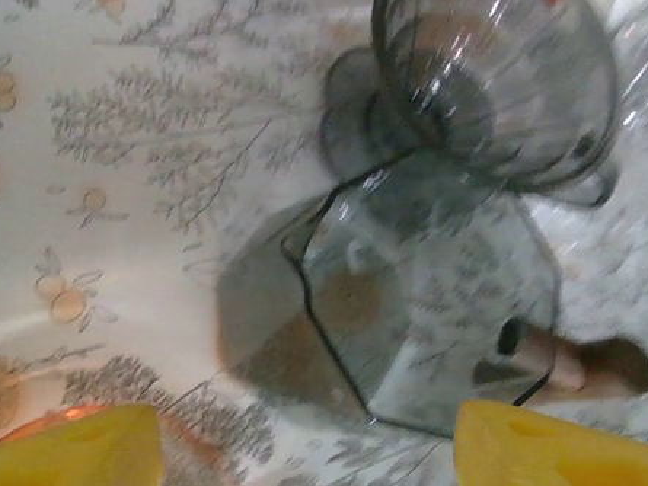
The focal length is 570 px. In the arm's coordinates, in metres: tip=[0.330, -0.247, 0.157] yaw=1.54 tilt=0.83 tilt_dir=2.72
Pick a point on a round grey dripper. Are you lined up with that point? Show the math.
Round grey dripper: at (497, 53)
Going straight down, the gripper lands at: (168, 411)
Error right in the picture ≈ 0.123 m
Error up in the picture ≈ 0.146 m
Picture right, in the arm's axes = (cos(yaw), sin(yaw)) = (cos(1.54), sin(1.54)) = (0.031, 1.000)
Picture up, in the arm's axes = (-sin(yaw), cos(yaw)) = (-1.000, 0.031)
Move = error right · picture right + error up · picture up = 0.123 · (0.031, 1.000) + 0.146 · (-1.000, 0.031) = (-0.142, 0.128) m
Goal = tip + move = (0.330, -0.247) + (-0.142, 0.128) = (0.188, -0.119) m
Distance to move = √((-0.142)² + 0.128²) = 0.191 m
Lined up (within 0.02 m)? 0.191 ≥ 0.02, so no
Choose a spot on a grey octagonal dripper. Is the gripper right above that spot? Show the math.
Grey octagonal dripper: at (409, 307)
Going straight down, the gripper lands at: (168, 411)
Error right in the picture ≈ 0.108 m
Error up in the picture ≈ 0.043 m
Picture right, in the arm's axes = (cos(yaw), sin(yaw)) = (cos(1.54), sin(1.54)) = (0.031, 1.000)
Picture up, in the arm's axes = (-sin(yaw), cos(yaw)) = (-1.000, 0.031)
Move = error right · picture right + error up · picture up = 0.108 · (0.031, 1.000) + 0.043 · (-1.000, 0.031) = (-0.040, 0.109) m
Goal = tip + move = (0.330, -0.247) + (-0.040, 0.109) = (0.290, -0.138) m
Distance to move = √((-0.040)² + 0.109²) = 0.116 m
Lined up (within 0.02 m)? 0.116 ≥ 0.02, so no
